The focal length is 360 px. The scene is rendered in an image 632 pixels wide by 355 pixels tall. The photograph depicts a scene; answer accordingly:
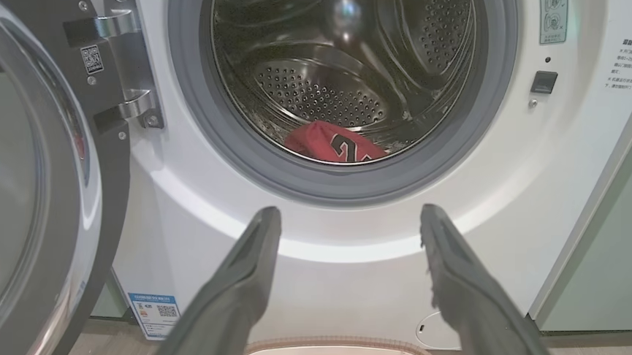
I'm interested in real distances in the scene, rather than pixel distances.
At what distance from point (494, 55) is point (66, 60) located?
0.360 metres

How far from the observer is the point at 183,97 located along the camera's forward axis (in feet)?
1.265

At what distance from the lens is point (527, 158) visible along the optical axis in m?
0.381

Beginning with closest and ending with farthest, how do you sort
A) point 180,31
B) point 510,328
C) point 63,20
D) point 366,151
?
point 510,328, point 63,20, point 180,31, point 366,151

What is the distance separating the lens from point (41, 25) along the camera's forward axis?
0.258 m

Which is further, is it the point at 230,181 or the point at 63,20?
the point at 230,181

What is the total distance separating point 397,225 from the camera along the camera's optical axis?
460 mm

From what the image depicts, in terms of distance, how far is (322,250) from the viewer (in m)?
0.486

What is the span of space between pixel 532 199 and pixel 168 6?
428 mm

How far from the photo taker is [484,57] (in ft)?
1.106

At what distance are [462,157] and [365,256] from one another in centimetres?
18.2

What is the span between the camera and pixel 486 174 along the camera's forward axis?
1.324ft

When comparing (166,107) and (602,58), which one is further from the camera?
(166,107)

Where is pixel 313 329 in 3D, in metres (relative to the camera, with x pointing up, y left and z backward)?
(-0.238, 0.005, -0.569)

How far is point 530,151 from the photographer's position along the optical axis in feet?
1.237

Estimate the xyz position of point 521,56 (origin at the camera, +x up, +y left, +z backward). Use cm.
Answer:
(11.8, -19.8, -32.7)

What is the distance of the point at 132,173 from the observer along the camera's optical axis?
16.83 inches

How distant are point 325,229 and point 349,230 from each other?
31 millimetres

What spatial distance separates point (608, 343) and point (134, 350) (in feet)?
2.814

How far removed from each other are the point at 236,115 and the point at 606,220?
0.473 m

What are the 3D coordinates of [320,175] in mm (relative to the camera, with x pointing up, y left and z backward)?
(2, -5, -460)

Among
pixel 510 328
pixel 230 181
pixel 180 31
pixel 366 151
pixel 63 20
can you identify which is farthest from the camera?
pixel 366 151

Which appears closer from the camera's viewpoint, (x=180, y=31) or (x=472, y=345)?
(x=472, y=345)
